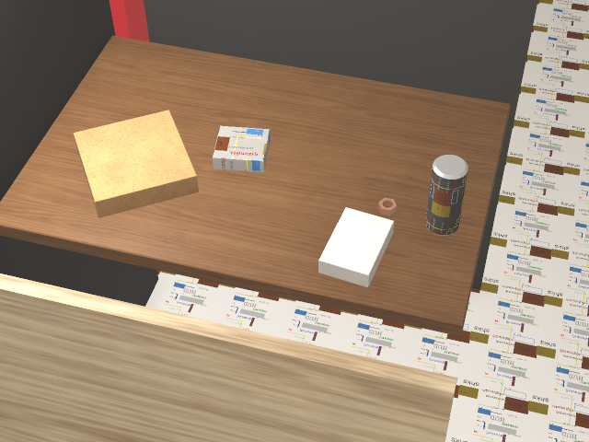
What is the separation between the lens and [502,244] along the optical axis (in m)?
2.571

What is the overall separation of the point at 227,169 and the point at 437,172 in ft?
1.250

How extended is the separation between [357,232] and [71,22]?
2.140 ft

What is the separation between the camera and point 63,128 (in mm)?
1757

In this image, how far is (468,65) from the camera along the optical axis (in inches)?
78.43

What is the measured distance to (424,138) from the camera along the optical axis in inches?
68.02

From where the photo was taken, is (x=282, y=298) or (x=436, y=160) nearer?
(x=436, y=160)

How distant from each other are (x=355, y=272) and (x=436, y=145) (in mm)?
344

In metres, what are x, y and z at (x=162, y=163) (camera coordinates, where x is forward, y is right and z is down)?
(1.637, -0.217, -0.095)

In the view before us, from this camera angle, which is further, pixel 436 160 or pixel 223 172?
pixel 223 172

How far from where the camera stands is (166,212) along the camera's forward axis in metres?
1.616

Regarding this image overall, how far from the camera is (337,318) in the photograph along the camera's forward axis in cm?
241.6

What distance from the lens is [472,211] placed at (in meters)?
1.609

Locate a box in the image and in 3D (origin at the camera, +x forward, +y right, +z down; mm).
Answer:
[356, 247], at (1519, 95, 40)

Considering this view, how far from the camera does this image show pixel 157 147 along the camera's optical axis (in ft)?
5.454

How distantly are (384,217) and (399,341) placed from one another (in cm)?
82.7

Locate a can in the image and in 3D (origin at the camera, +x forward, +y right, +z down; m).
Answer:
(446,194), at (1.500, 0.230, -0.040)

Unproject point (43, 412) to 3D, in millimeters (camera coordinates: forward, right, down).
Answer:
(1287, -325, 247)

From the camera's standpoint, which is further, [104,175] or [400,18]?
[400,18]
